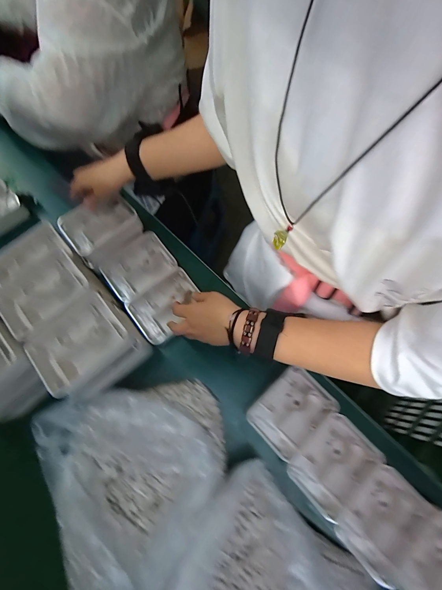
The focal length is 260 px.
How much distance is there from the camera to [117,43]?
0.44 meters

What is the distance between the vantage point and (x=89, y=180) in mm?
453

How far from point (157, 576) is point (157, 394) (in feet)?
0.69

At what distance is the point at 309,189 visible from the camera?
20.4cm

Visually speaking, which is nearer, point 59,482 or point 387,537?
point 59,482

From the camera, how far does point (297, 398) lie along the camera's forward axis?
1.508ft

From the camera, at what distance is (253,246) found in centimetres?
41.0

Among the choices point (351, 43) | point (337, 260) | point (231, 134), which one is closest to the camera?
point (351, 43)

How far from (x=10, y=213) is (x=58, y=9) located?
0.36 m

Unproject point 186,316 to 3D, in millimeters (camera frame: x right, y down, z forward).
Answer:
(-50, 31, 375)

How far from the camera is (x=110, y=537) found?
13.80 inches

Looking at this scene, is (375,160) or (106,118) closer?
(375,160)

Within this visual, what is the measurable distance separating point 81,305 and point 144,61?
505mm

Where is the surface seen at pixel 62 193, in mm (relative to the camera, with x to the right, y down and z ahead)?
(-389, -249, 634)

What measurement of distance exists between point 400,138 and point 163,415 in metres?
0.41

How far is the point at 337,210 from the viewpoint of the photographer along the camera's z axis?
18.6cm

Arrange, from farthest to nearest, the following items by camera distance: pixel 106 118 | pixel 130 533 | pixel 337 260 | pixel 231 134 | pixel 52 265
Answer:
pixel 106 118 → pixel 52 265 → pixel 130 533 → pixel 231 134 → pixel 337 260

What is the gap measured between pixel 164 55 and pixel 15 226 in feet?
1.59

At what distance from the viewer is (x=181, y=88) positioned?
609mm

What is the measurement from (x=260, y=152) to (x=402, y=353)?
21.5cm

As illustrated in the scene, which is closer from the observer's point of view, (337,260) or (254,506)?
(337,260)

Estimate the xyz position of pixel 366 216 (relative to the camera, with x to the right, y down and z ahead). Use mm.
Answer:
(94, -51, 167)

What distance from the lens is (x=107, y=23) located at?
417mm
